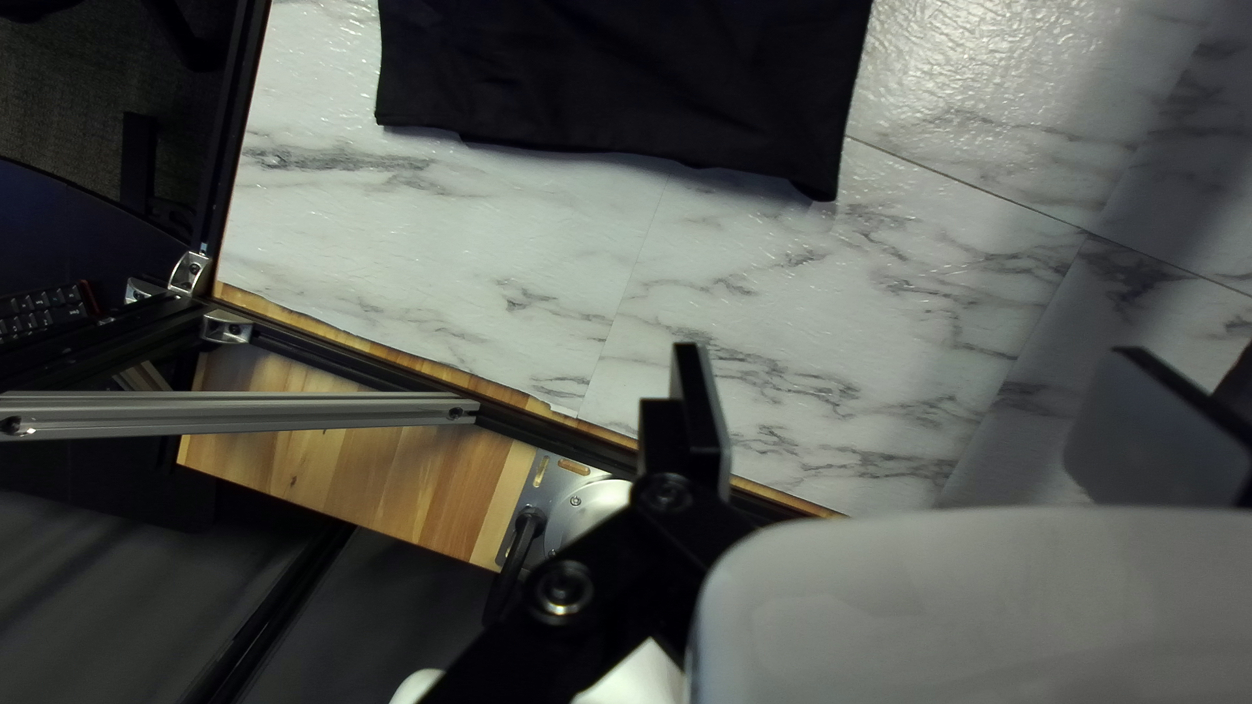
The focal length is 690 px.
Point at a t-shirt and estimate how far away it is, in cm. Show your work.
Location: (626, 77)
Edge pixels: (377, 100), (850, 100)
Span in the image = 850 - 377 = 473 px
Real span ≈ 34.0 cm
Distance from the camera = focal length × real span / span in the image = 690 × 34.0 / 473 = 49.6 cm
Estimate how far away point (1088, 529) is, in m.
0.077
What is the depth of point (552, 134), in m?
0.497
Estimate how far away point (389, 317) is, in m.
0.550
